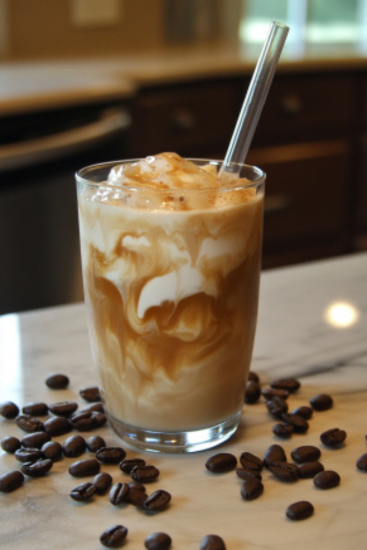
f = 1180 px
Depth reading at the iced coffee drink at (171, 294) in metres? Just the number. 0.497
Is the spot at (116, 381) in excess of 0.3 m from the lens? Yes
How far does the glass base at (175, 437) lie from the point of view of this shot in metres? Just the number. 0.517
